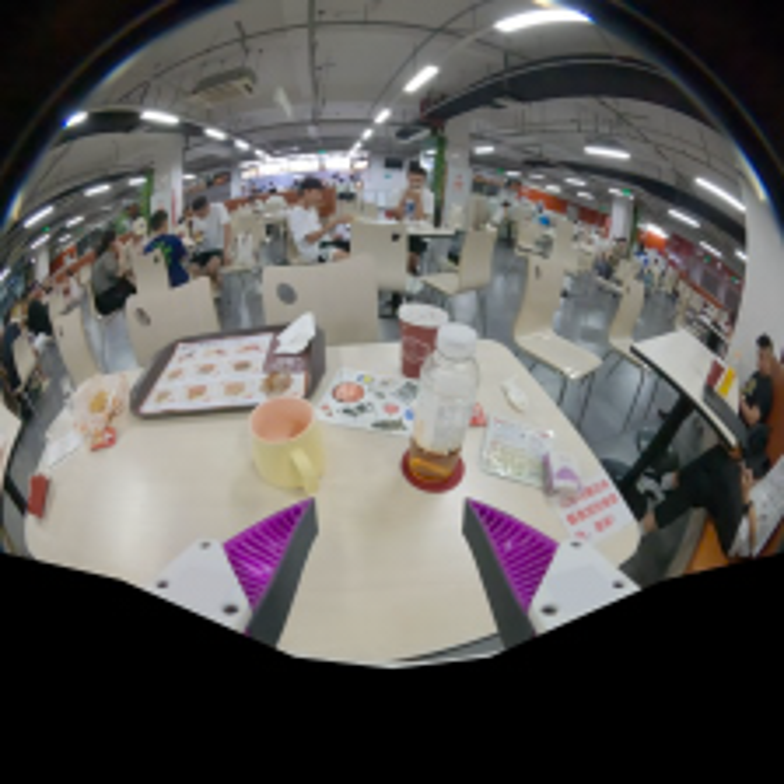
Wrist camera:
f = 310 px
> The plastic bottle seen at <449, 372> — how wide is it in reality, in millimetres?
56 mm
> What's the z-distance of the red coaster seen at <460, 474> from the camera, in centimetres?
41.1 cm
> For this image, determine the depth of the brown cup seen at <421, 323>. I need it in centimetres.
51.1 cm
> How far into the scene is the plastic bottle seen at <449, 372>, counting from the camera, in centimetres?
30.1 cm
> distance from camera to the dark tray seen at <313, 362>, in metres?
0.562 m
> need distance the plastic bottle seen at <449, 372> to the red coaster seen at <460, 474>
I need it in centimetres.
17.8 cm
